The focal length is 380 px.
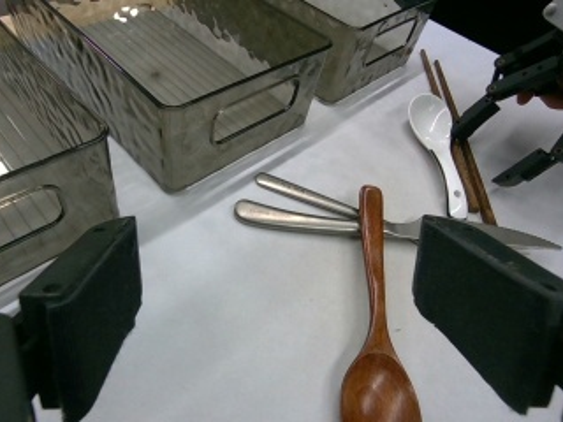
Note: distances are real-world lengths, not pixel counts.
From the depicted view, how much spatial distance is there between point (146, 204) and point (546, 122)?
42.0 centimetres

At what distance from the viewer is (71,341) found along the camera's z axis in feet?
0.20

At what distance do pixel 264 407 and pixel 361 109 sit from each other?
28.4cm

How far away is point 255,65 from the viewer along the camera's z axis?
1.177 feet

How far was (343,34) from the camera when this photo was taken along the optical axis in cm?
32.0

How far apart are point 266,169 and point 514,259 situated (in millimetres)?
236

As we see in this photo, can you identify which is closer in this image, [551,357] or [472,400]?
[551,357]

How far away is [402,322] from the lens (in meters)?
0.24

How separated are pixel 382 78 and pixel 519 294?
391mm

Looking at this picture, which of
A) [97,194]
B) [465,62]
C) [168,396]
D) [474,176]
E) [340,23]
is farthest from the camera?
[465,62]

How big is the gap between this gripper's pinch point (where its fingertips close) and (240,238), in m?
0.15

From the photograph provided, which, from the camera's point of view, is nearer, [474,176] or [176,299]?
[176,299]

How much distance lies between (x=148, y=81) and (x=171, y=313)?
0.739 ft

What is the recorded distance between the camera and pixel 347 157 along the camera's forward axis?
1.088 ft

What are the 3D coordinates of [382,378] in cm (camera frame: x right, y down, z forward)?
(5.2, 8.7, 20.1)

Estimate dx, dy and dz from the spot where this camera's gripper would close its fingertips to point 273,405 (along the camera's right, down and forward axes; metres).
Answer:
(-0.004, 0.094, 0.085)

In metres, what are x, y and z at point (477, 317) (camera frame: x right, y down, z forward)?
(0.040, 0.022, 0.081)

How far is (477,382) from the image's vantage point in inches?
9.08

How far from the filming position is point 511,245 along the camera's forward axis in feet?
0.93

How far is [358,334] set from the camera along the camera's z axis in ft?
0.77

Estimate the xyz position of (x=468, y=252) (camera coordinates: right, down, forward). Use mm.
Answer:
(38, 9, 82)

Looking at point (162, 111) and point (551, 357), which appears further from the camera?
point (162, 111)

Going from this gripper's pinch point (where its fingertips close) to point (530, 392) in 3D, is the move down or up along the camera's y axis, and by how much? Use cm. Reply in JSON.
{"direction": "down", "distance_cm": 2.5}

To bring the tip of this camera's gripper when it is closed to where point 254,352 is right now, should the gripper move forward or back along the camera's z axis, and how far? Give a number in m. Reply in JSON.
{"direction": "forward", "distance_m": 0.099}

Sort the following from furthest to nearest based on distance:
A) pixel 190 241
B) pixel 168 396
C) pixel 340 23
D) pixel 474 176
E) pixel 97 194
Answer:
pixel 474 176
pixel 340 23
pixel 190 241
pixel 97 194
pixel 168 396

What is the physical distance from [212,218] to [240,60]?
18.6cm

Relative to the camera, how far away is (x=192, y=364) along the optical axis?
201mm
